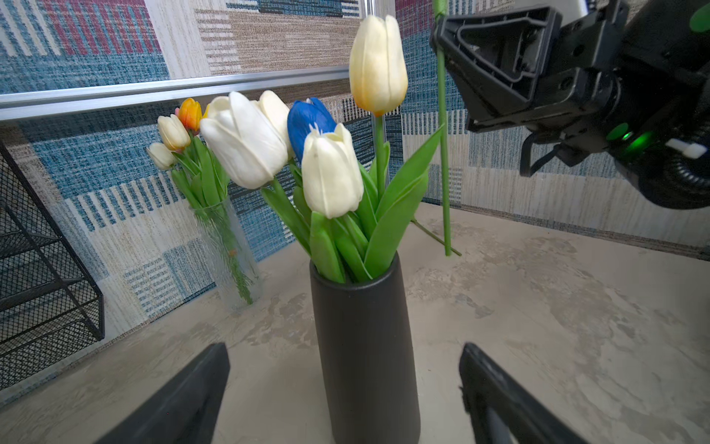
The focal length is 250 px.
Query: Is the TCP nearer the black vase near (363, 332) or the yellow-headed tulip near (378, 68)?
Result: The black vase.
